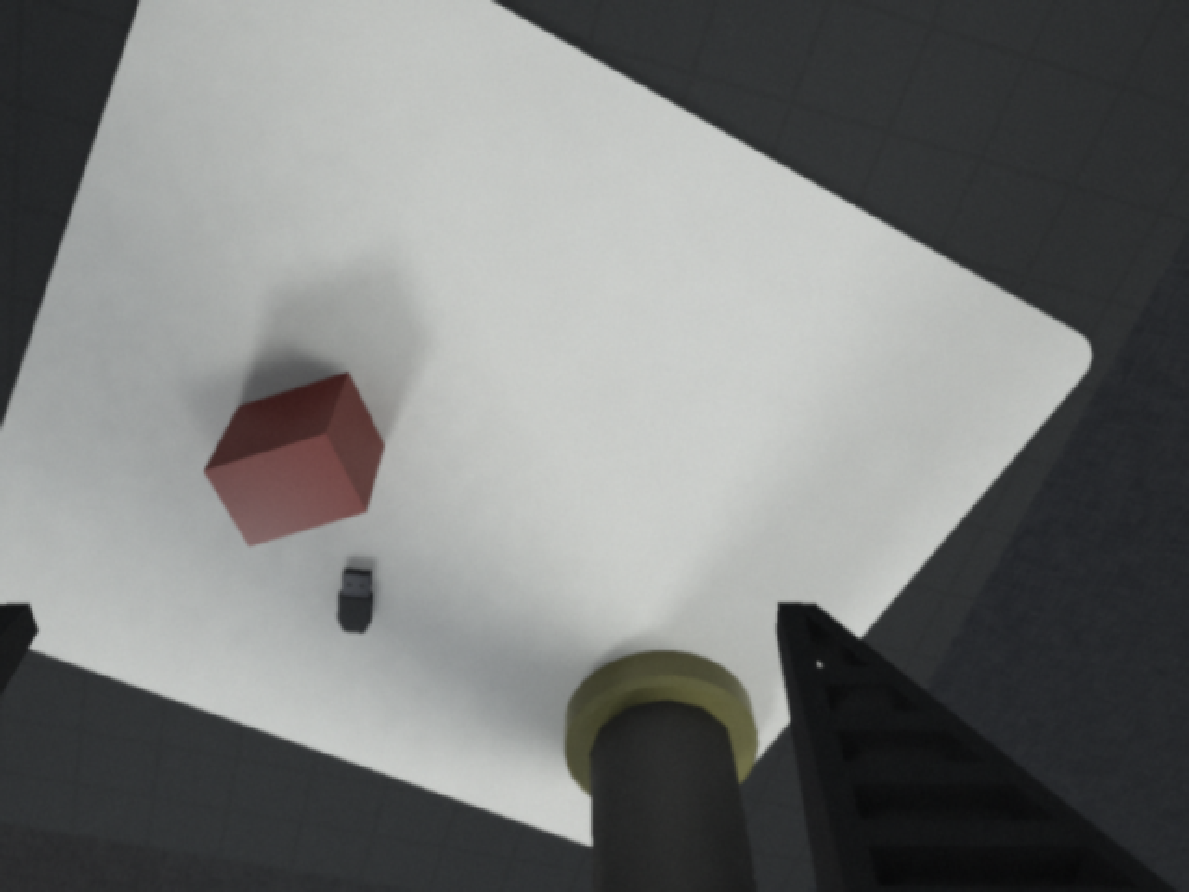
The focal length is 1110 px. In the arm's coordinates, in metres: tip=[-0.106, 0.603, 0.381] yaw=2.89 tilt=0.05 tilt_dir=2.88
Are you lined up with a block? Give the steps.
Block: at (298, 459)
Spot straight below the gripper: (506, 81)
Offset right in the picture ~ -0.079 m
Offset up in the picture ~ -0.117 m
Picture right, in the arm's axes = (cos(yaw), sin(yaw)) = (cos(2.89), sin(2.89)) = (-0.969, 0.249)
Picture up, in the arm's axes = (-sin(yaw), cos(yaw)) = (-0.249, -0.969)
Move = offset right * picture right + offset up * picture up = -0.079 * (-0.969, 0.249) + (-0.117) * (-0.249, -0.969) = (0.106, 0.094) m
Goal = tip + move = (-0.106, 0.603) + (0.106, 0.094) = (0.000, 0.697) m
Length of the move = sqrt(0.106**2 + 0.094**2) = 0.142 m
Lined up (within 0.02 m)? 0.142 >= 0.02, so no
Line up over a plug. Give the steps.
Plug: at (355, 601)
Spot straight below the gripper: (506, 81)
Offset right in the picture ~ -0.077 m
Offset up in the picture ~ -0.213 m
Picture right, in the arm's axes = (cos(yaw), sin(yaw)) = (cos(2.89), sin(2.89)) = (-0.969, 0.249)
Picture up, in the arm's axes = (-sin(yaw), cos(yaw)) = (-0.249, -0.969)
Move = offset right * picture right + offset up * picture up = -0.077 * (-0.969, 0.249) + (-0.213) * (-0.249, -0.969) = (0.128, 0.187) m
Goal = tip + move = (-0.106, 0.603) + (0.128, 0.187) = (0.022, 0.790) m
Length of the move = sqrt(0.128**2 + 0.187**2) = 0.227 m
Lined up before the move (within 0.02 m)? 0.227 >= 0.02, so no
